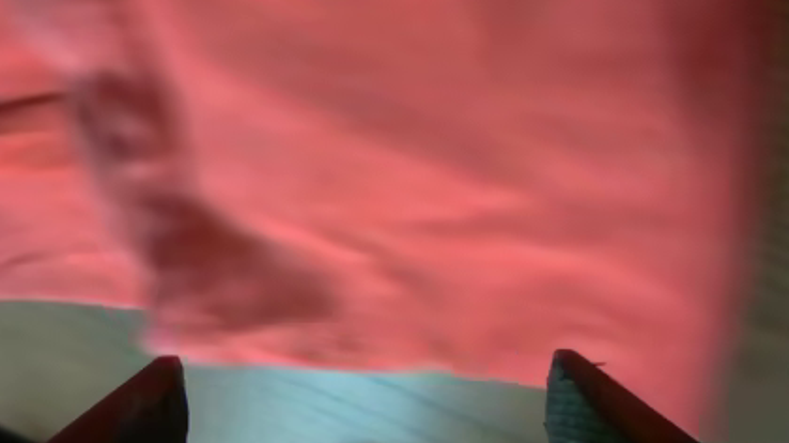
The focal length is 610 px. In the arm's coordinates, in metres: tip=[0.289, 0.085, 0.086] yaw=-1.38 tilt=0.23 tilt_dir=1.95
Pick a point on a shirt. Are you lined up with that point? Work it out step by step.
Shirt: at (387, 89)
Spot straight below the gripper: (441, 148)
Offset right in the picture ≈ -0.016 m
Offset up in the picture ≈ 0.017 m
Picture right, in the arm's axes = (cos(yaw), sin(yaw)) = (cos(-1.38), sin(-1.38)) = (0.190, -0.982)
Picture up, in the arm's axes = (-sin(yaw), cos(yaw)) = (0.982, 0.190)
Move = offset right * picture right + offset up * picture up = -0.016 * (0.190, -0.982) + 0.017 * (0.982, 0.190) = (0.014, 0.019) m
New position = tip + move = (0.289, 0.085) + (0.014, 0.019) = (0.303, 0.104) m
Distance to move = sqrt(0.014^2 + 0.019^2) = 0.024 m
Lined up (within 0.02 m)? 0.024 >= 0.02, so no
